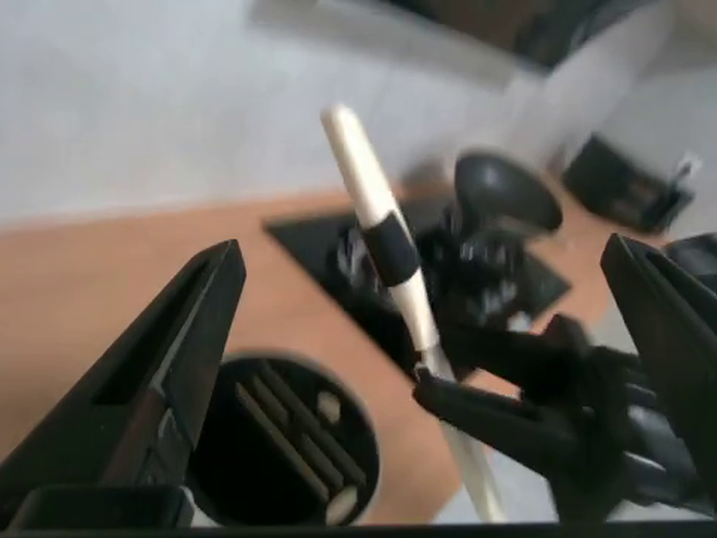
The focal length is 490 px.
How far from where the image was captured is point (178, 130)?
713 mm

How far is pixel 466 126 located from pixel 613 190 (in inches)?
26.21

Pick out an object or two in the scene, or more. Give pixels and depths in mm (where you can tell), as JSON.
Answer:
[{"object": "spatula handle", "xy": [378, 209]}, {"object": "dark pan", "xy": [502, 189], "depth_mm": 1112}]

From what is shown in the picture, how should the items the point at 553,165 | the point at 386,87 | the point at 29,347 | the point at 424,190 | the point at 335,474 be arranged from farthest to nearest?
the point at 553,165 → the point at 424,190 → the point at 386,87 → the point at 29,347 → the point at 335,474

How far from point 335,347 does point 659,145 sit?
4.566 ft

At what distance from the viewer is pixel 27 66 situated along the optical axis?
0.537 metres

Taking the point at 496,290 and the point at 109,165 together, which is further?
the point at 496,290

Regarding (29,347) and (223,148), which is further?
(223,148)

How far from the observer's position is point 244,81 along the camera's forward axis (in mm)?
721

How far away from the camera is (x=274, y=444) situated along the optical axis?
31.0 cm

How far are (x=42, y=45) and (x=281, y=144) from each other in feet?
1.244

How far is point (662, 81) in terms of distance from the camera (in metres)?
1.418

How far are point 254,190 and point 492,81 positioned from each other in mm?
627

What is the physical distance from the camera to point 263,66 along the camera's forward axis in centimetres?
72.4

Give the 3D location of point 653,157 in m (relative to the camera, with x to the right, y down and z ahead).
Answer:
(0.973, -0.368, 1.524)

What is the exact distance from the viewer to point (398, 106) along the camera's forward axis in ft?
3.210

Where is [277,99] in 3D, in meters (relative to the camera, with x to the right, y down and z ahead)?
(-0.127, -0.269, 0.779)

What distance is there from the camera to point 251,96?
2.450 ft
